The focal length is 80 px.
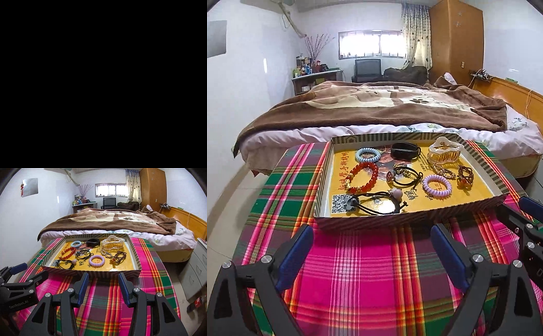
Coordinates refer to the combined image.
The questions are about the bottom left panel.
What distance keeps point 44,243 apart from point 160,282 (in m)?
0.938

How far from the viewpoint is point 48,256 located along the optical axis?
26.0 cm

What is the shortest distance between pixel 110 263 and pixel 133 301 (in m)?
0.192

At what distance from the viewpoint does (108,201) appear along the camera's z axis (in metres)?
2.165

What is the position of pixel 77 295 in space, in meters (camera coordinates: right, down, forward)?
(-0.026, 0.042, 0.071)

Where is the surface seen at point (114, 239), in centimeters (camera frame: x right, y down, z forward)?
(4.5, -6.2, 31.9)

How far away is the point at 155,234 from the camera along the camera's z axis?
606 mm

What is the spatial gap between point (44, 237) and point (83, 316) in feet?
2.622

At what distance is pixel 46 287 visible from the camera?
0.184 metres

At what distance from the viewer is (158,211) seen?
4.620 feet

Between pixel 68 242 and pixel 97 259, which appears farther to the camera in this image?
pixel 68 242

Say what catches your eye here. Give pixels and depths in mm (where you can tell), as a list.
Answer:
- blue coil tie (76, 244)
- shallow striped box lid (93, 273): 199 mm
- plaid-covered table (152, 271): 217 mm
- purple coil tie (96, 260)
- red can (198, 301)
- grey drawer cabinet (194, 271)

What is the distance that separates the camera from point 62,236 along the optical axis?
0.621m

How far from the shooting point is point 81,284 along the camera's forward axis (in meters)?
0.089

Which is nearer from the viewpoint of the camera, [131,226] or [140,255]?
[140,255]

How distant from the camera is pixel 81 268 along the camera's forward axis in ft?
0.795

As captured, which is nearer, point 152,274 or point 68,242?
point 152,274

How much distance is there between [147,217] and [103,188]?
198.1 centimetres
